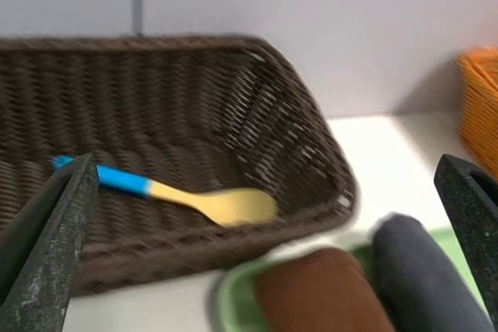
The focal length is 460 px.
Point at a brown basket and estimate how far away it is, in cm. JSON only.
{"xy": [188, 110], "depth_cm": 41.4}
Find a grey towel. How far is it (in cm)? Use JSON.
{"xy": [438, 316], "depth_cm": 30.2}
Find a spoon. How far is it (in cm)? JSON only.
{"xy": [234, 207], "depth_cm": 38.0}
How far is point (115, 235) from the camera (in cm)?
34.9
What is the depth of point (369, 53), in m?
0.454
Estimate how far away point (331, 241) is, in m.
0.384
